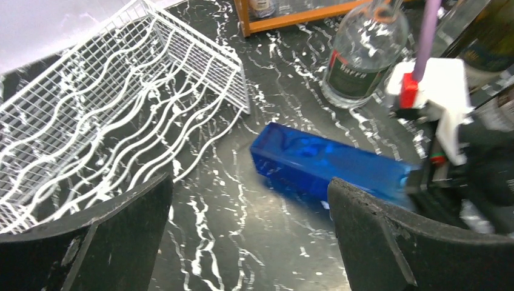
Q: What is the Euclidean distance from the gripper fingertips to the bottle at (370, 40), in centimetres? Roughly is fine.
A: About 29 cm
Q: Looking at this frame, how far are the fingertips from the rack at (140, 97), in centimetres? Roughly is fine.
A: About 41 cm
